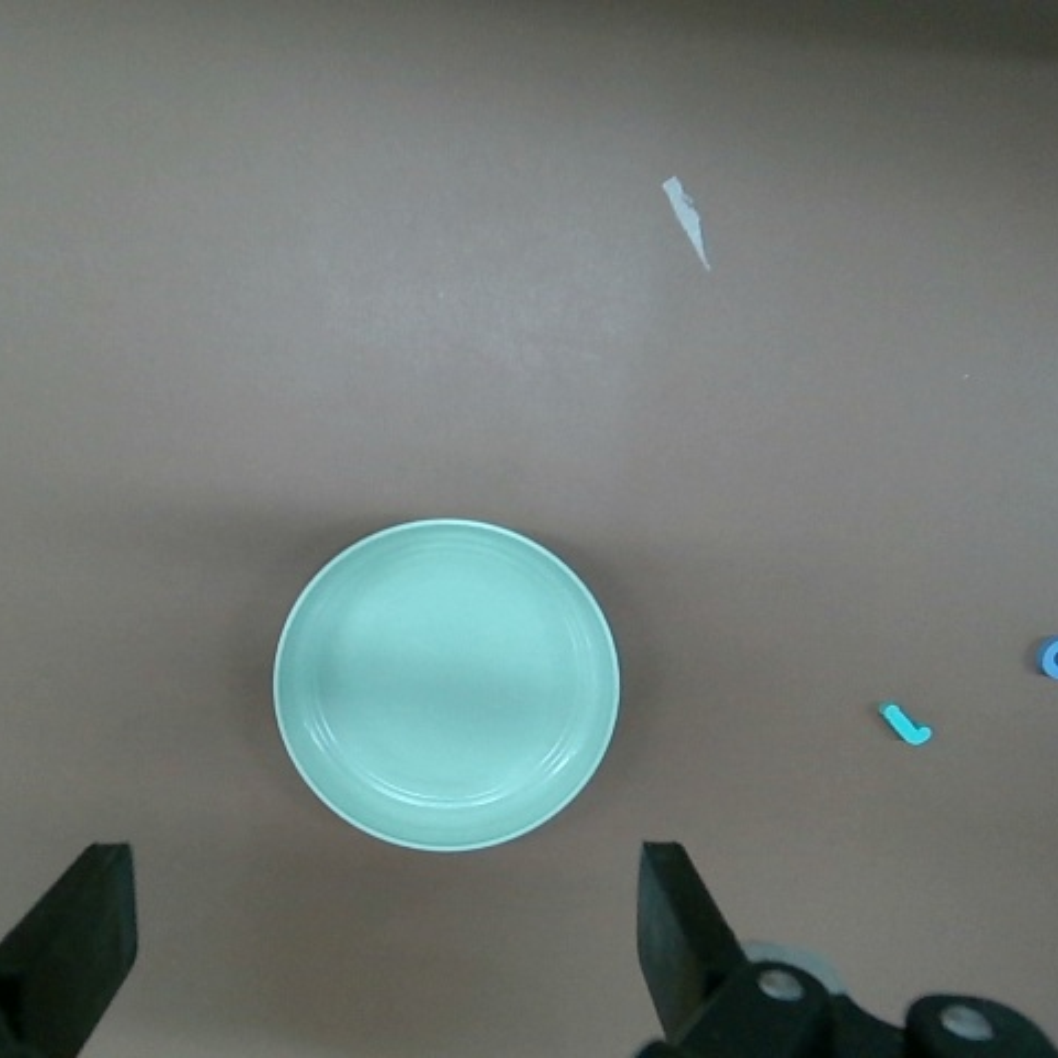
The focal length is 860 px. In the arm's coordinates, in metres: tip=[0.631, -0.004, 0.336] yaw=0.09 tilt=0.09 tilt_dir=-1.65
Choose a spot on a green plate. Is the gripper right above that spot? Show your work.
Green plate: at (448, 655)
Where the gripper would land: (434, 544)
Error right in the image ≈ 0.007 m
Error up in the image ≈ -0.068 m
Image right, in the arm's axes = (cos(yaw), sin(yaw)) = (cos(0.09), sin(0.09)) = (0.996, 0.090)
Image up, in the arm's axes = (-sin(yaw), cos(yaw)) = (-0.090, 0.996)
Move = error right × image right + error up × image up = 0.007 × (0.996, 0.090) + (-0.068) × (-0.090, 0.996) = (0.013, -0.067) m
New position = tip + move = (0.631, -0.004) + (0.013, -0.067) = (0.644, -0.071) m
Distance to move = √(0.013² + (-0.067)²) = 0.068 m
Lined up (within 0.02 m)? 0.068 ≥ 0.02, so no
